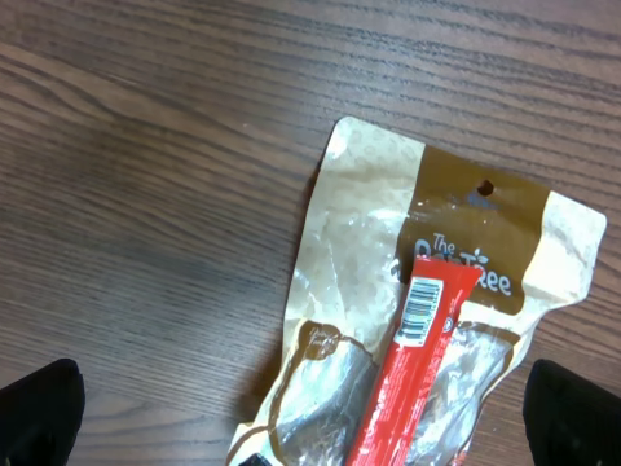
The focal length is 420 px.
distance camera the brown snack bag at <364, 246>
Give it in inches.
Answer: 8.0in
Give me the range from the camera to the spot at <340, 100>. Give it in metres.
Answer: 0.193m
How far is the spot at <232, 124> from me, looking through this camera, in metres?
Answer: 0.191m
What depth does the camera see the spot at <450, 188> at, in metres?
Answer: 0.203m
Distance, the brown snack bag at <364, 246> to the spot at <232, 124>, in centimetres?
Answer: 8.4cm
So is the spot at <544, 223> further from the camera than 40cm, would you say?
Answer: nope
